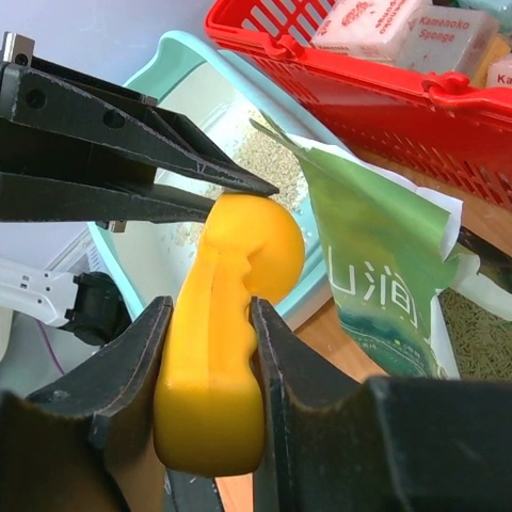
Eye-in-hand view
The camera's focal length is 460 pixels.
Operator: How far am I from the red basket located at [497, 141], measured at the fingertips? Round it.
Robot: Something like 27 cm.
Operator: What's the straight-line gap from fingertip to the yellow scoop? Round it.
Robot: I'd put it at 4 cm.
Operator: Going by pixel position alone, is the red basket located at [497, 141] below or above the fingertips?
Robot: In the camera image, the red basket located at [497, 141] is above the fingertips.
